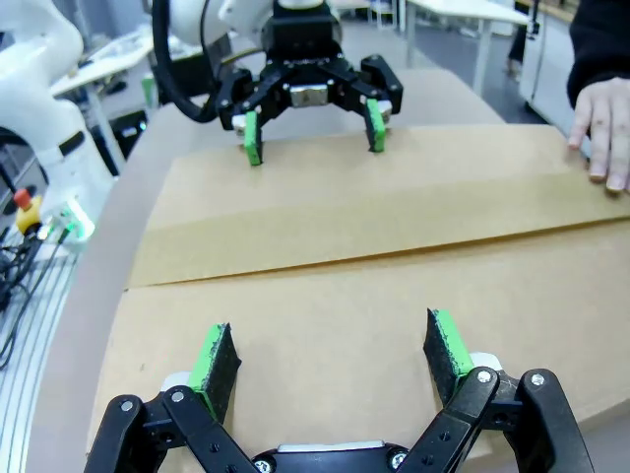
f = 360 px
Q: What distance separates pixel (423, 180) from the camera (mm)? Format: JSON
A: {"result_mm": 226}
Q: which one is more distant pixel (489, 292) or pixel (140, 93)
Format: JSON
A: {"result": "pixel (140, 93)"}
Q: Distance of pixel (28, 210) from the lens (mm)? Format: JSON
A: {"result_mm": 616}
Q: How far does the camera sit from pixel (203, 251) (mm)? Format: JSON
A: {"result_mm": 199}
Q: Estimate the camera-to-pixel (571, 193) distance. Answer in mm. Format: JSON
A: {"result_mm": 205}
